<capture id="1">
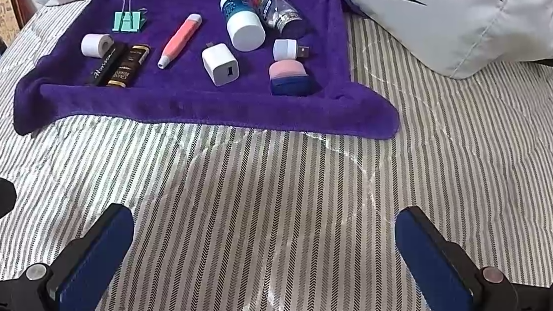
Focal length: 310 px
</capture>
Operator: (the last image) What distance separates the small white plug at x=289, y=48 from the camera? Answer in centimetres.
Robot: 29.4 cm from the camera.
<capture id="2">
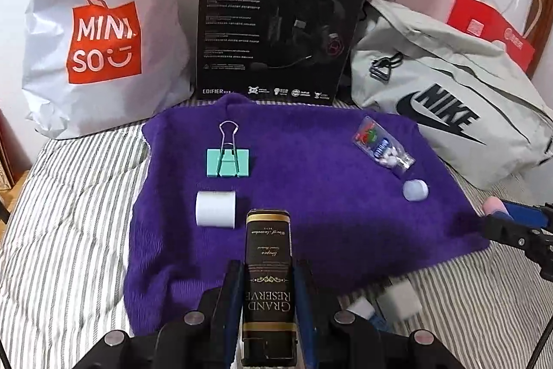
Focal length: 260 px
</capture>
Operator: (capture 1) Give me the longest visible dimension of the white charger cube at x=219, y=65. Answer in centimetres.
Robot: Best guess, 4.0 cm.
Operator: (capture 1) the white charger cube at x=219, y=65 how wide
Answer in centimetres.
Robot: It measures about 2.8 cm.
